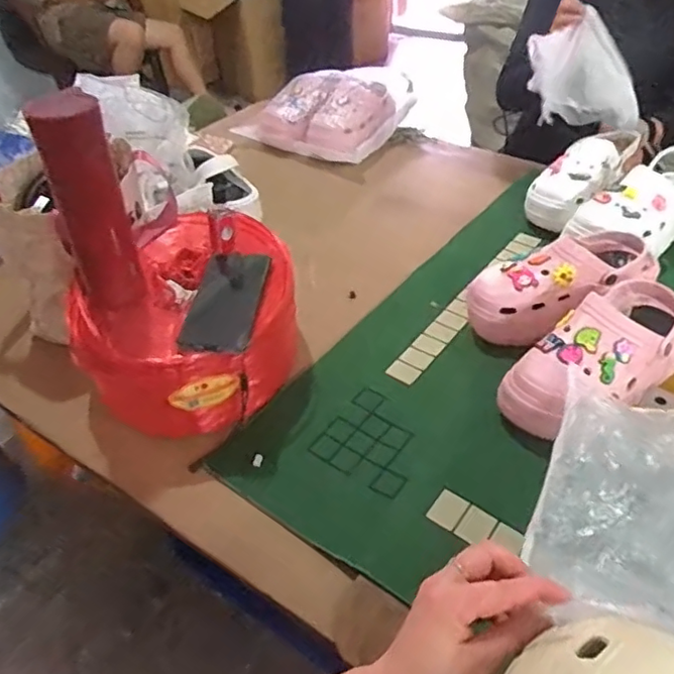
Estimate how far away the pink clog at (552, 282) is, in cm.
78.6
